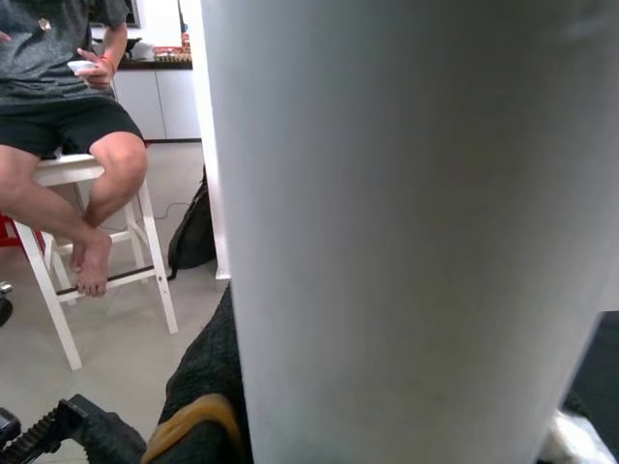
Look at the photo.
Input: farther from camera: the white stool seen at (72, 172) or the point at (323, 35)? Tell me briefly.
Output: The white stool seen at (72, 172) is the more distant one.
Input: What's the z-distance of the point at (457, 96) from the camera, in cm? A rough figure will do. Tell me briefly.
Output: Roughly 6 centimeters from the viewpoint.
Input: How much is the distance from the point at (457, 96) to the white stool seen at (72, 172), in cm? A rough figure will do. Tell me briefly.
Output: It comes to 130 centimeters.
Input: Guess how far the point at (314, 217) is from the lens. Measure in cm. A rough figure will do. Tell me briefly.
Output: Close to 8 centimeters.
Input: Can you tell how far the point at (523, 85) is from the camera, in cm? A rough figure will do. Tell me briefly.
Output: Depth: 6 centimeters.
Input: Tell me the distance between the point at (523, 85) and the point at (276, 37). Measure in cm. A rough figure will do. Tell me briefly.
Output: The distance is about 4 centimeters.
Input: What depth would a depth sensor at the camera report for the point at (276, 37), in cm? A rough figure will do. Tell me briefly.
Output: It's 7 centimeters away.
